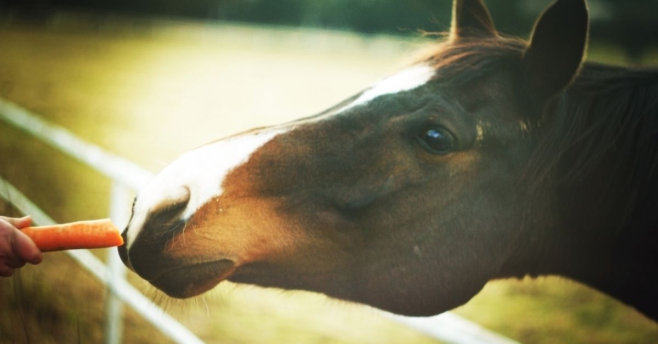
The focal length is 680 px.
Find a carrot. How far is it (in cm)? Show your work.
Pixel: (75, 235)
Edges: (23, 231), (119, 234)
Apparent span = √((119 - 23)² + (234 - 231)²) = 96 px
Real span ≈ 13.5 cm
Distance = focal length × real span / apparent span = 680 × 13.5 / 96 = 95.6 cm
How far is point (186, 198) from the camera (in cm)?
90.3
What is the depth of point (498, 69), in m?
1.001
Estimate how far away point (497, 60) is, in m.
1.003
